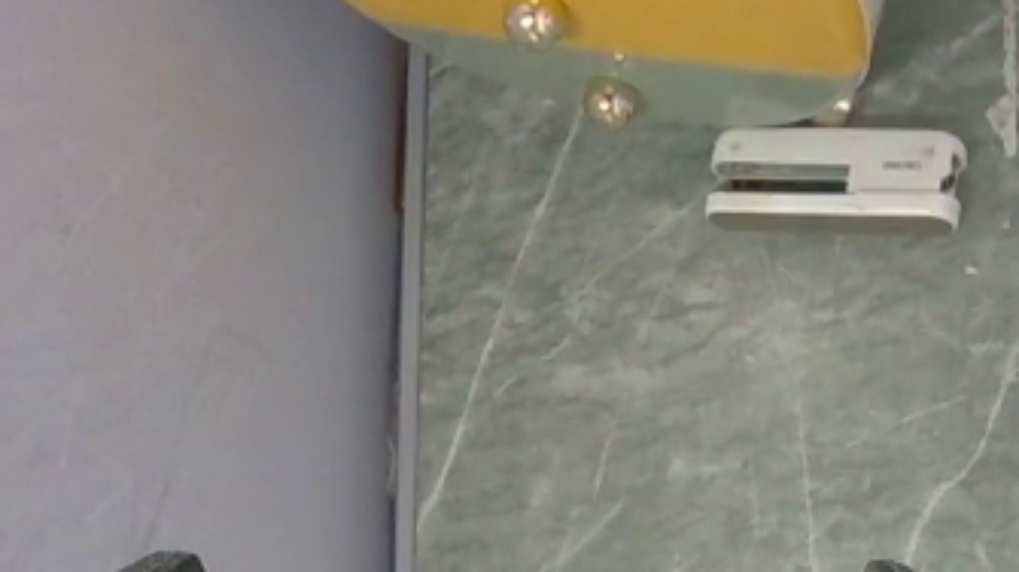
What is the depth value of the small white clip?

The depth is 503 mm.

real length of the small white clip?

101 mm end to end.

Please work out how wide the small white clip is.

I'd estimate 41 mm.

